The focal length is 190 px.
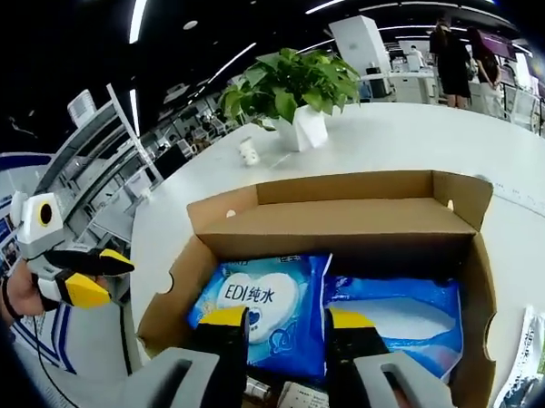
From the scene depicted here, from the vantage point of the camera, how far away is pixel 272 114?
1.514 feet

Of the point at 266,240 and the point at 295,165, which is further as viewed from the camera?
the point at 295,165

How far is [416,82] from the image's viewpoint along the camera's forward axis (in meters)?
1.72

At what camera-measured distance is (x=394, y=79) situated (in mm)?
1959

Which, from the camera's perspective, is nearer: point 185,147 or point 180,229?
point 180,229

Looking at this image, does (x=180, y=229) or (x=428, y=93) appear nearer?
(x=180, y=229)

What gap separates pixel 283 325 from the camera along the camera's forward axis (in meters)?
0.13

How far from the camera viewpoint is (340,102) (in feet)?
1.51

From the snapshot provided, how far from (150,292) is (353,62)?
5781 mm

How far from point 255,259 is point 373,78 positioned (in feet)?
12.15

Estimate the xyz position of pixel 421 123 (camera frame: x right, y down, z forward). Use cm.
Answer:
(44.6, -25.9, 41.6)

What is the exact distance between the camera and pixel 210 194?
1.886 ft

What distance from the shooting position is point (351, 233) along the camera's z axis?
0.430ft

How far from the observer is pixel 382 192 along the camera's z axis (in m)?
0.24

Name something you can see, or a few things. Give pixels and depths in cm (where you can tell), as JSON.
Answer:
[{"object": "green-and-white packet", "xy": [532, 357]}, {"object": "box", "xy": [351, 217], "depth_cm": 17.5}, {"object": "potted plant", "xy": [292, 90], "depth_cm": 40.4}, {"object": "paper cup", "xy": [249, 150], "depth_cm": 59.1}, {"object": "labelled pack", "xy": [260, 298], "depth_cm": 16.4}]

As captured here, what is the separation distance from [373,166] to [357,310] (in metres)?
0.31

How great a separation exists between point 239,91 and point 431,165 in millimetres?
492

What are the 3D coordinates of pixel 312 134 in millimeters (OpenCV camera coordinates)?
(108, -197, 508)
